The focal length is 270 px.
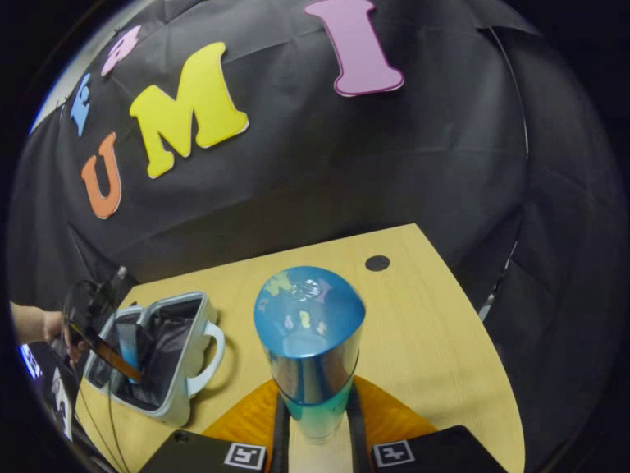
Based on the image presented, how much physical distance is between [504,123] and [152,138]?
98.0 cm

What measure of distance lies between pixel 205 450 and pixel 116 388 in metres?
0.595

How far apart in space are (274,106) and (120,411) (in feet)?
2.888

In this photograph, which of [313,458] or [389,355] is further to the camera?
[389,355]

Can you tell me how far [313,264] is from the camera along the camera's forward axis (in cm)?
67.4

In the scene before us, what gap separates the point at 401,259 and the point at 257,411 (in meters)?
0.559

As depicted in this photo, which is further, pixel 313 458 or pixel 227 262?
pixel 227 262

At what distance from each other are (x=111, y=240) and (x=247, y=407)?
959 millimetres

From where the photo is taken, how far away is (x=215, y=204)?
0.711 m

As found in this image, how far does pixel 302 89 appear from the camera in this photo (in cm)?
55.1

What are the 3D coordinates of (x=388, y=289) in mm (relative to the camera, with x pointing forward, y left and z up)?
(523, -150, -117)

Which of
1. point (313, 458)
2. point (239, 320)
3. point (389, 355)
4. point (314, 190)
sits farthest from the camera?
point (314, 190)

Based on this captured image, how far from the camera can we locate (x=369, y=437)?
0.234 feet

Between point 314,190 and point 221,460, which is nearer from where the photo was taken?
point 221,460

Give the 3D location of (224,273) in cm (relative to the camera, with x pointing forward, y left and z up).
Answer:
(74.6, 26.3, -11.3)

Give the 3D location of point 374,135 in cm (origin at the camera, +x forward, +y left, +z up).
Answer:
(61.5, -14.4, 28.8)

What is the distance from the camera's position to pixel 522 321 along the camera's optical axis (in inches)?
29.53

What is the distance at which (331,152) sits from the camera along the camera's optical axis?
2.098 ft

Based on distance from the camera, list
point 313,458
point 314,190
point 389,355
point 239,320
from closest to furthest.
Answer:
point 313,458 → point 389,355 → point 239,320 → point 314,190

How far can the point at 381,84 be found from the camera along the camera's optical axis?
1.762ft

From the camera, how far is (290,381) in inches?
2.89

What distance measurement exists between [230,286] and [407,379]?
50.5 cm

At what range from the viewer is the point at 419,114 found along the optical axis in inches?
22.88
